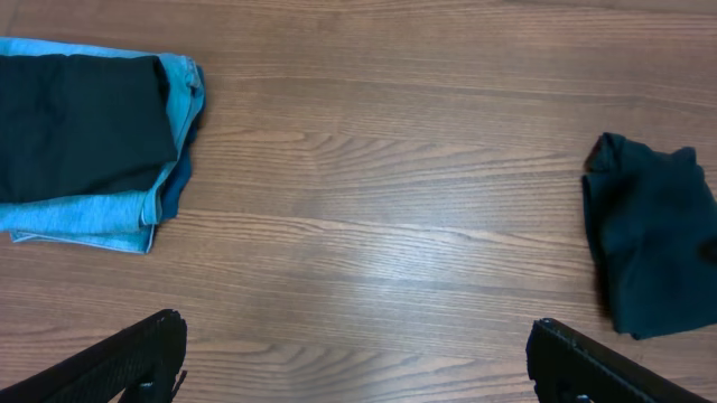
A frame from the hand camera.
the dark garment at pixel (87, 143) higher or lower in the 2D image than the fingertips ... higher
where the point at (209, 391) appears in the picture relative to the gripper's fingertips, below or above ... below
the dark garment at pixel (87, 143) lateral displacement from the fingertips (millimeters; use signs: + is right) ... -300
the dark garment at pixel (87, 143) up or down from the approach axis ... down
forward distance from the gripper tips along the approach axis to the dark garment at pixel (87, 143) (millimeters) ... 313
